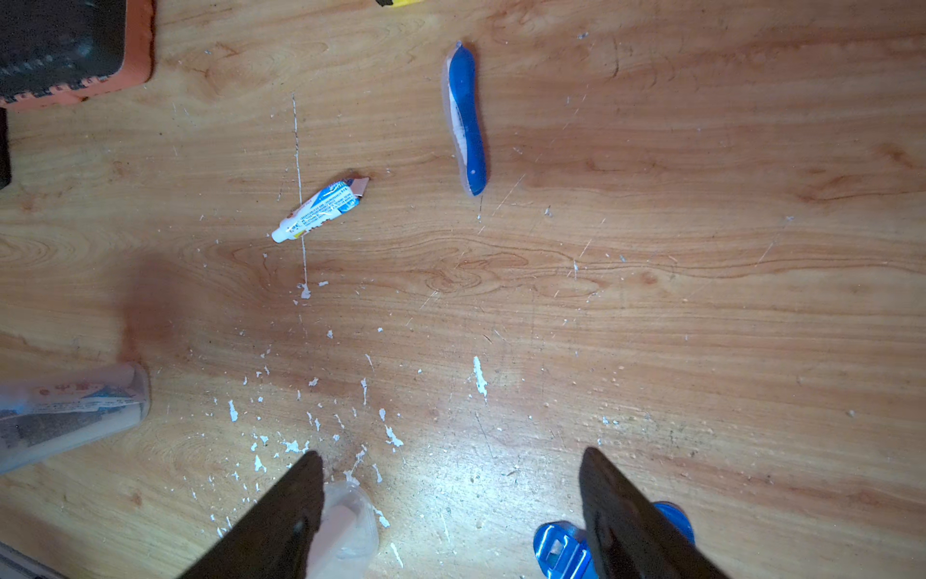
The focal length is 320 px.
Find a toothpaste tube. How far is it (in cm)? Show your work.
Pixel: (335, 199)
Edges: (271, 236), (368, 181)
Apparent span = sqrt((368 - 271)**2 + (236 - 181)**2) = 112 px
Actual span ~ 10.0 cm
Depth = focal length * actual span / apparent span = 320 * 10.0 / 112 = 28.6 cm
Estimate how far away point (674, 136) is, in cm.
21.5
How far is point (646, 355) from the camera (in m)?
0.217
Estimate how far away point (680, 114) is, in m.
0.214
